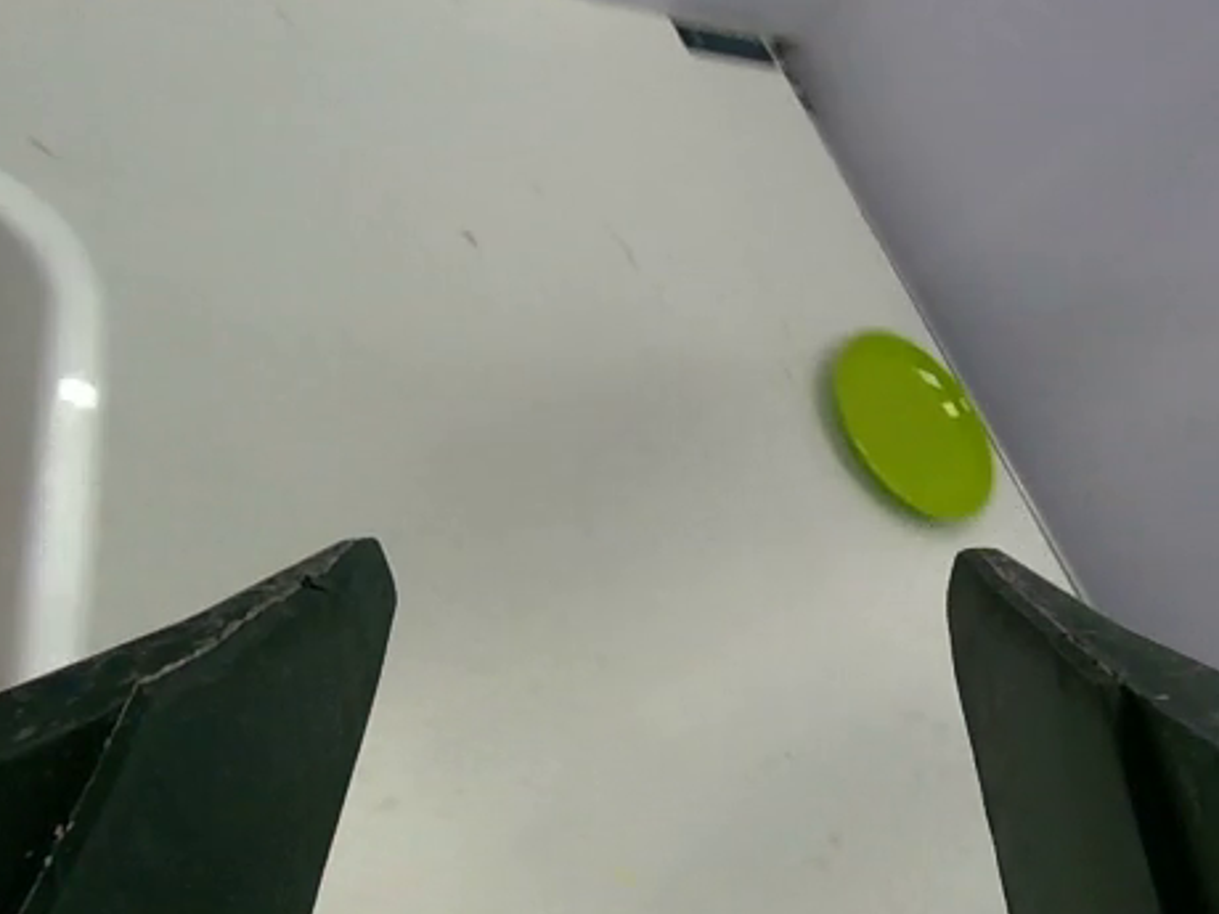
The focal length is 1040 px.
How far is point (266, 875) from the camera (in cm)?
11.1
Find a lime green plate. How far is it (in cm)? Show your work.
Pixel: (907, 414)
Opposite edges: (854, 337), (971, 514)
Span in pixels = √((971 − 854)² + (514 − 337)²) = 212 px
Real span ≈ 15.0 cm
Depth = focal length × real span / span in pixels = 1040 × 15.0 / 212 = 73.6 cm
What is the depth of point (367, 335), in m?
0.514
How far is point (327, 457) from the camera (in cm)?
47.0
